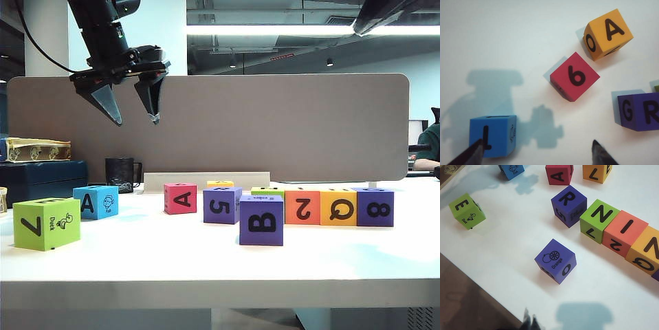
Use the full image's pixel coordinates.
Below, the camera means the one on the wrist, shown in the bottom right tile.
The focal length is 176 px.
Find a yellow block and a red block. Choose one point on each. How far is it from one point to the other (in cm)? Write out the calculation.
Yellow block: pixel (597, 169), depth ≈ 38.6 cm
Red block: pixel (558, 171), depth ≈ 40.1 cm
Gap across the image ≈ 8.3 cm
Depth gap = 40.1 − 38.6 = 1.5 cm
Straight-line distance = √(gap across the image² + depth gap²) = √(8.3² + 1.5²) = 8.4 cm
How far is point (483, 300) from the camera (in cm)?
117.8
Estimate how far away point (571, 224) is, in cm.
37.8
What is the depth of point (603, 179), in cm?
40.6
